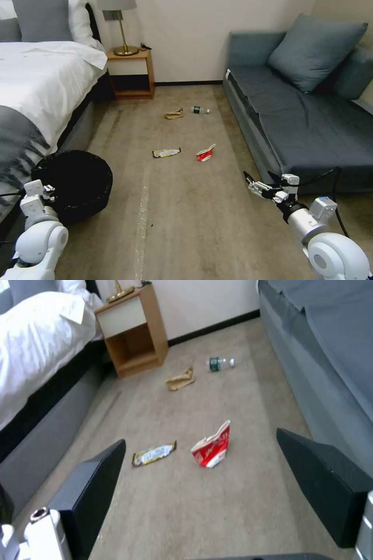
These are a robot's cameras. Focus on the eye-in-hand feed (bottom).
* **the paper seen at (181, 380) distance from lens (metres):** 1.178
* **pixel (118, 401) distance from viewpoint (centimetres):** 134.4
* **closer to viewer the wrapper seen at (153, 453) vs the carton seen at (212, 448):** carton
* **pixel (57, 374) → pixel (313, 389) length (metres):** 1.284
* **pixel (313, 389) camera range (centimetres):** 49.6
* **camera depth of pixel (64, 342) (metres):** 1.142
